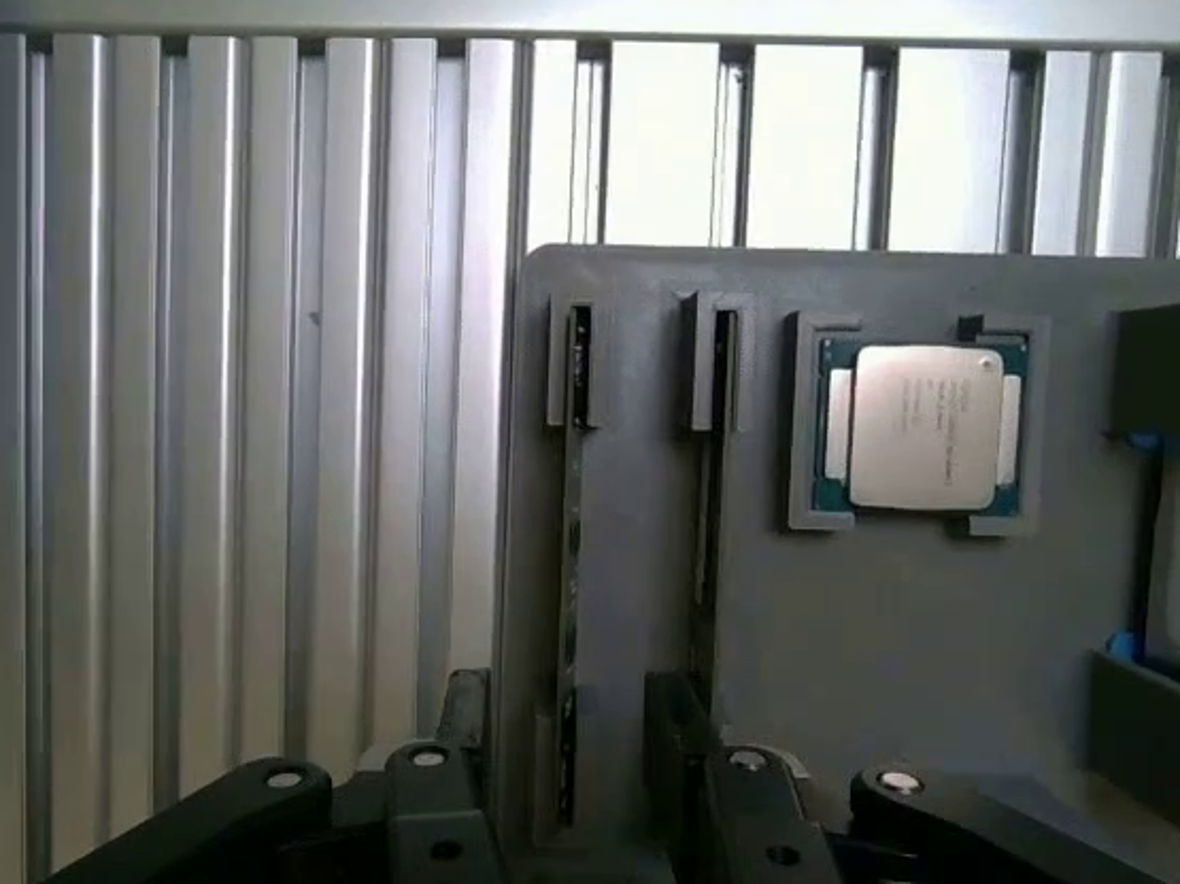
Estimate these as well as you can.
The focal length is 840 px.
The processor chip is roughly 3.8cm across.
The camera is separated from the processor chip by 21.4cm.
